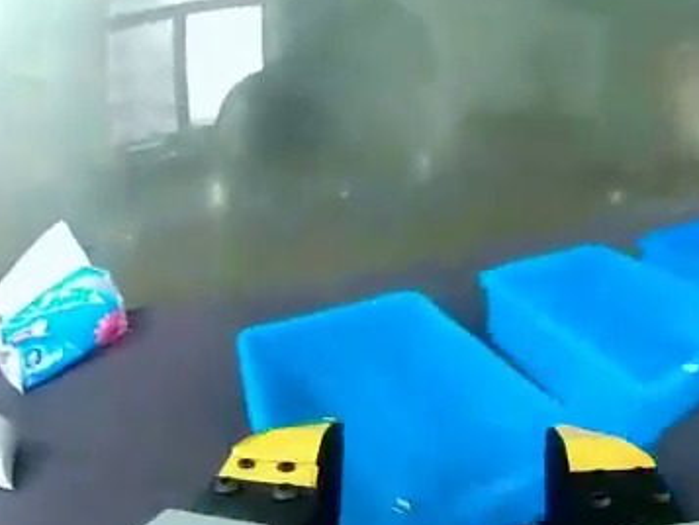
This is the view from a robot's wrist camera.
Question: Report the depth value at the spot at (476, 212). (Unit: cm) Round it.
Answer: 48 centimetres

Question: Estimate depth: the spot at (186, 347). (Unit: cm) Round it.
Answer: 33 centimetres

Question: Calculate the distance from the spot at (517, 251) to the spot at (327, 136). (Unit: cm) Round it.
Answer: 25 centimetres

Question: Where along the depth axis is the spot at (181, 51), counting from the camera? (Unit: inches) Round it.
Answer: 14 inches

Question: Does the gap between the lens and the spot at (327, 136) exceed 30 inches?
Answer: no

